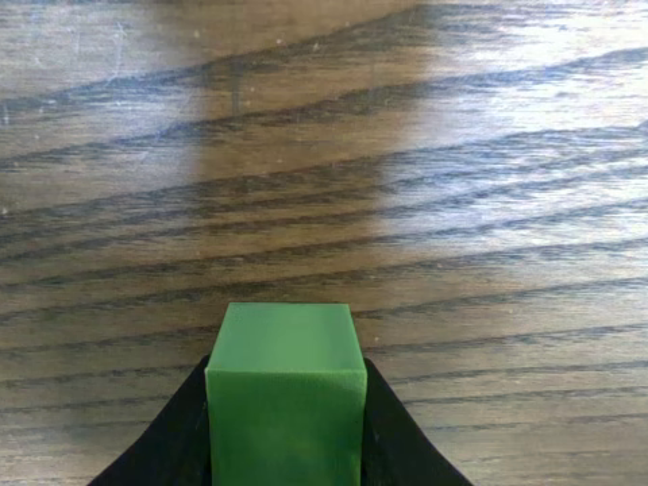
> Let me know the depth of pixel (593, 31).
8.5 centimeters
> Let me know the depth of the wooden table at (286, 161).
8.7 centimeters
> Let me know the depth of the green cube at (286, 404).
7.3 centimeters
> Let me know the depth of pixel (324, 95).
8.4 centimeters
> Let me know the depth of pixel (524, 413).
10.7 centimeters
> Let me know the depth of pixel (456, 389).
10.4 centimeters
